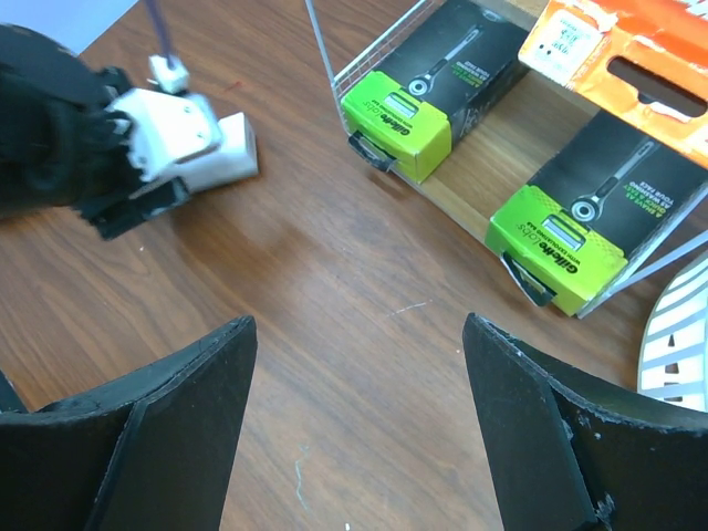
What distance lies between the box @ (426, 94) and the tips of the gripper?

12 in.

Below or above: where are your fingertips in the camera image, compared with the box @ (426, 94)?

Below.

